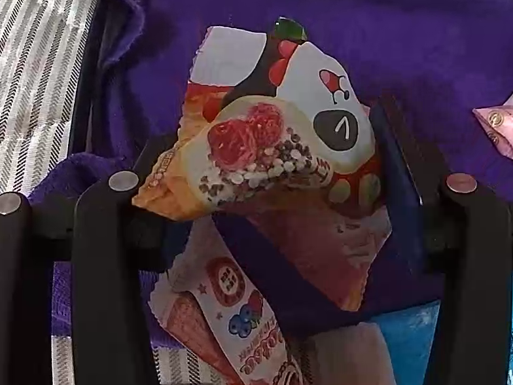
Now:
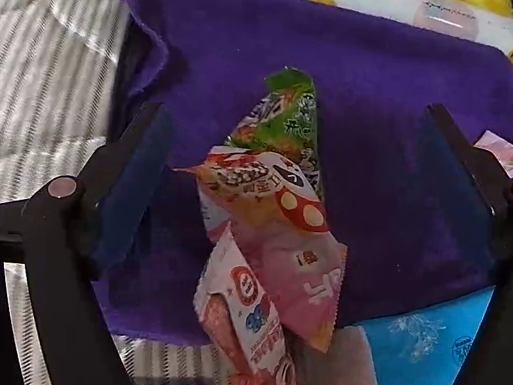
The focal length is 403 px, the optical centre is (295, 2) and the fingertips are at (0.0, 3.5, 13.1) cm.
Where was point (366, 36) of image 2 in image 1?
out of view
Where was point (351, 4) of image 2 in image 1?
out of view
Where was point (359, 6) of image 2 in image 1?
out of view
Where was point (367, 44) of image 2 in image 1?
out of view
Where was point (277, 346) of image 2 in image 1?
[276, 352]
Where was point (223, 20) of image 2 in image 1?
out of view
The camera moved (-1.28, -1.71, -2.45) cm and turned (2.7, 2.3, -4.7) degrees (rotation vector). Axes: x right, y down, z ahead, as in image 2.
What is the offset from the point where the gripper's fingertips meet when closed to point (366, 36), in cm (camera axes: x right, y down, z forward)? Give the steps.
In image 1: out of view, so can't triangulate
Depth by eye ≈ 30.4 cm
Right of the camera = (x − centre x) × depth ÷ focal length = (366 − 295) × 30.4 ÷ 403 = 5.4 cm
Down from the camera = (y − centre y) × depth ÷ focal length = (36 − 2) × 30.4 ÷ 403 = 2.6 cm
Offset = (right, down, depth) − fingertips = (5.4, 2.6, 30.4) − (0.0, 3.5, 13.1) = (5.4, -0.9, 17.3) cm
Between the fingers? no
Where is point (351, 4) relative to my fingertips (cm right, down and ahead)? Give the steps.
In image 1: out of view, so can't triangulate
Depth by eye ≈ 29.9 cm
Right of the camera = (x − centre x) × depth ÷ focal length = (351 − 295) × 29.9 ÷ 403 = 4.2 cm
Down from the camera = (y − centre y) × depth ÷ focal length = (4 − 2) × 29.9 ÷ 403 = 0.1 cm
Offset = (right, down, depth) − fingertips = (4.2, 0.1, 29.9) − (0.0, 3.5, 13.1) = (4.2, -3.4, 16.8) cm
Between the fingers? no
